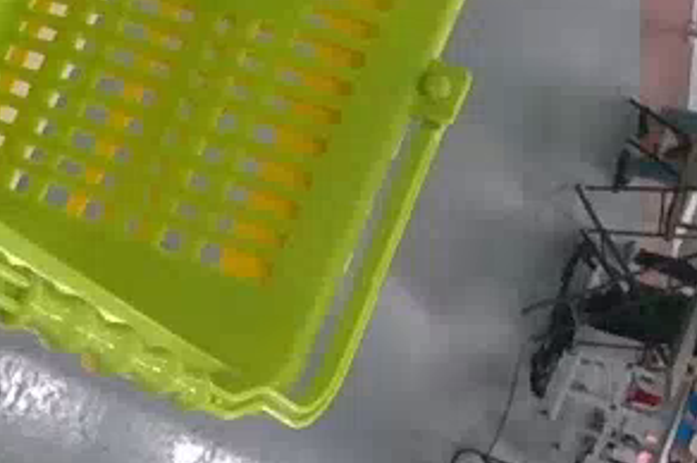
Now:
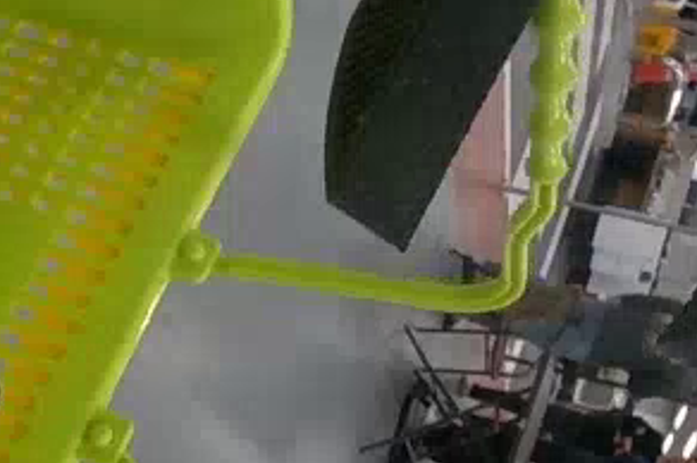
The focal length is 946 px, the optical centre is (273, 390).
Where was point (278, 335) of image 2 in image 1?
[446, 184]
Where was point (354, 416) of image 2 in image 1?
[517, 276]
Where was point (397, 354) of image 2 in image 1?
[565, 213]
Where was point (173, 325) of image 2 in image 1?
hidden
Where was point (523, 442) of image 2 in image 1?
out of view
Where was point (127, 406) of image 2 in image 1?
hidden
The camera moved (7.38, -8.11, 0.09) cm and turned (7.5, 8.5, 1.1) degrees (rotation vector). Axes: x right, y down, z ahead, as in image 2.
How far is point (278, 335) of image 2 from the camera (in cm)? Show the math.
Match in image 1: (446, 184)
Lens distortion: small
With the camera's turn undone = (446, 184) rotated by (-7.5, -8.5, -1.1) degrees = (299, 311)
Shift in y = 311 - 335 = -24 px
Pixels from centre = 311 - 390 = -79 px
Depth = (focal length * move down - pixels from centre * move ahead) / shift = (946 * (-8.11) - (-79) * 0.09) / (-24) = (-7672.06 - (-7.11)) / (-24) = -7664.95 / (-24) = 319.4 cm
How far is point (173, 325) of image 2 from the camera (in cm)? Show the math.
Match in image 1: hidden, so can't triangulate
Estimated depth ~ 247.2 cm
